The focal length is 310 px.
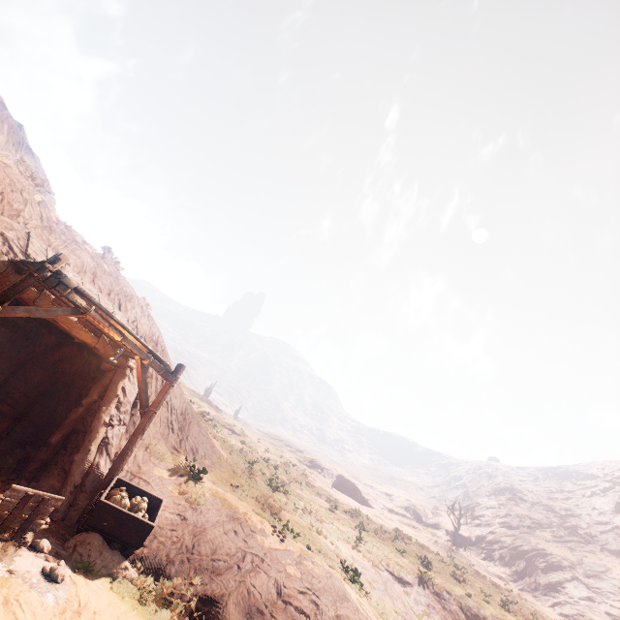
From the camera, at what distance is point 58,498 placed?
639 centimetres

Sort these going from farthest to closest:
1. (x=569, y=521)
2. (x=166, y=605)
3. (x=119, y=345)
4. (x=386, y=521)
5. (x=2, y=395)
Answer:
(x=569, y=521) → (x=386, y=521) → (x=2, y=395) → (x=119, y=345) → (x=166, y=605)

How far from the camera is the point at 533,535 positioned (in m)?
47.3

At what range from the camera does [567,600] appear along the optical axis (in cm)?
3288

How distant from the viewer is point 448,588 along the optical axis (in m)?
18.5

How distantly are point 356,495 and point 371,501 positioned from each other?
9583 millimetres

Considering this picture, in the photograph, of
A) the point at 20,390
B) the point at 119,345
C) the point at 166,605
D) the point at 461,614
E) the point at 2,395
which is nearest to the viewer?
the point at 166,605

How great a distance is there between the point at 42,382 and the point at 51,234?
5.43 m

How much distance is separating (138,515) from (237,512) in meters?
3.37

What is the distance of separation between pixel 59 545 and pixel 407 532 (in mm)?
46575

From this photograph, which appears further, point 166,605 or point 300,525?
point 300,525

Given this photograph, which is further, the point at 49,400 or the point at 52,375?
the point at 49,400

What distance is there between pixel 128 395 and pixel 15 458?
383 centimetres

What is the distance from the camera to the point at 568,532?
49156 millimetres

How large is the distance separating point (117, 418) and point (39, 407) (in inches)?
113

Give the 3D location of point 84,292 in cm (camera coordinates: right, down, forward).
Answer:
(-547, -44, 753)

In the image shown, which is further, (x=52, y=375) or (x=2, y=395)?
(x=2, y=395)

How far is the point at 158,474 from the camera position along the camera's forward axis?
1046cm

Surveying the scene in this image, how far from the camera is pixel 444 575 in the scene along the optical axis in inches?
825

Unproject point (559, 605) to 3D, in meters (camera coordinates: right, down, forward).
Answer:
(25.80, 30.61, 32.06)

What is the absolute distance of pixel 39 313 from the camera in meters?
6.81

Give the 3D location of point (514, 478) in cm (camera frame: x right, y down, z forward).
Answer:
(4726, 3877, 7150)

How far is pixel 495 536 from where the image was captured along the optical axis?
47750 mm
